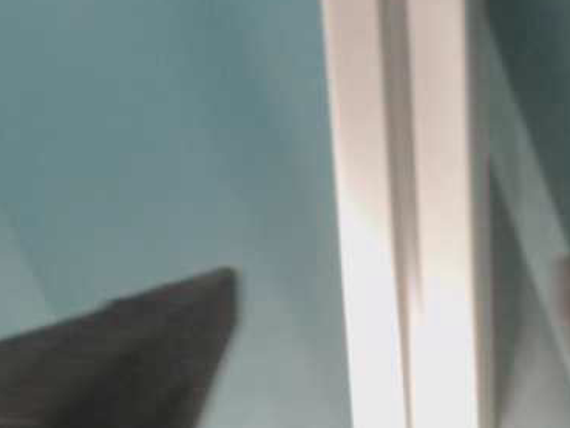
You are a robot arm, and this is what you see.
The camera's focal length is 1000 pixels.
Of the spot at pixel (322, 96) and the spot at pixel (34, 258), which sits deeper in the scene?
spot at pixel (34, 258)
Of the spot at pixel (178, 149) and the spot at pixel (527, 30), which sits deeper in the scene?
spot at pixel (178, 149)
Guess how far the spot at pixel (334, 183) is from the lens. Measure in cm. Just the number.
26.8
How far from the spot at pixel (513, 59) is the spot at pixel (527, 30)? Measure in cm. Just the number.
0.8
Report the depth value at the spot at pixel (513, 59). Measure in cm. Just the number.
24.3
